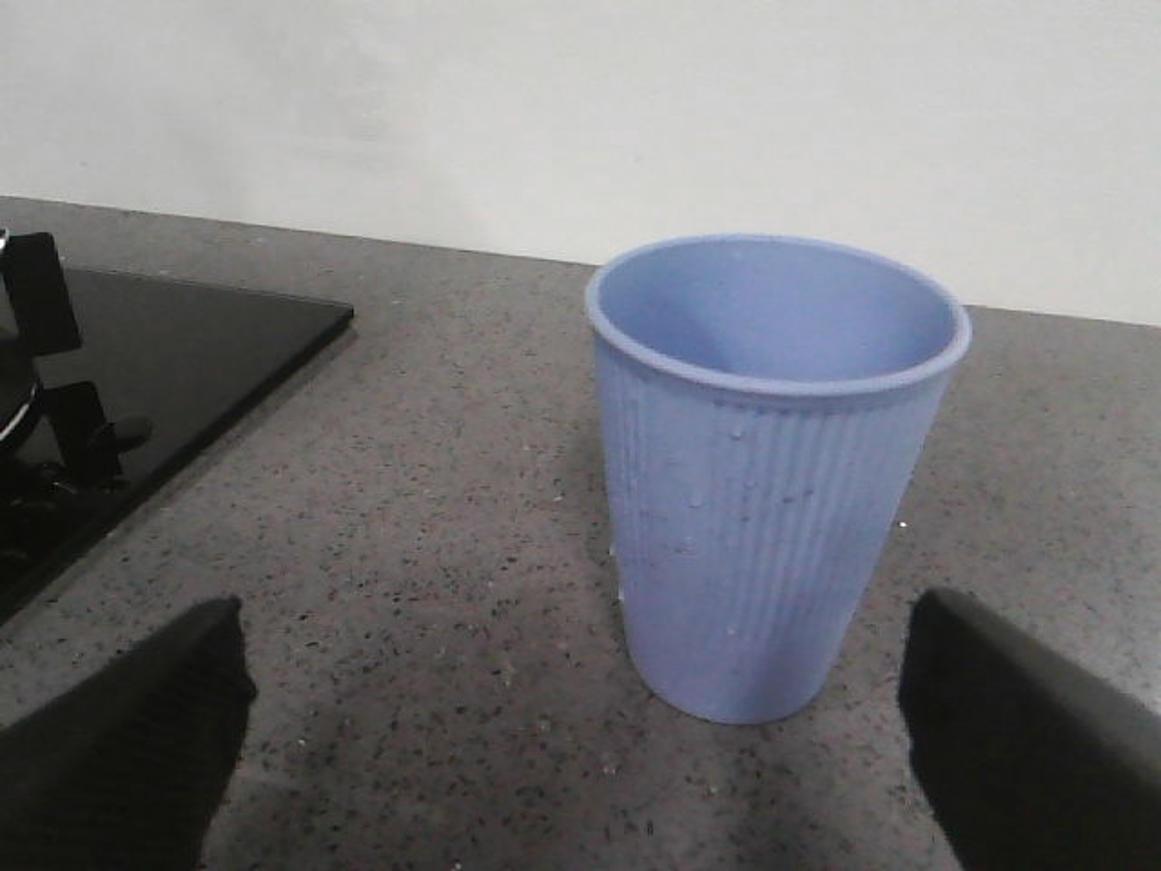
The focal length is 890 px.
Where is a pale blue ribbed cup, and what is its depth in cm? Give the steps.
Position in the image: (722, 336)
Opposite edges: (633, 658), (809, 241)
Size in pixels = √((809 − 633)² + (658 − 241)²) = 453 px
Actual size ≈ 11.8 cm
Distance = focal length × actual size / size in pixels = 890 × 11.8 / 453 = 23.2 cm
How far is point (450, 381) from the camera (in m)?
0.386
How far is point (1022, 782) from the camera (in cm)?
9.0
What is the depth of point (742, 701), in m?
0.223
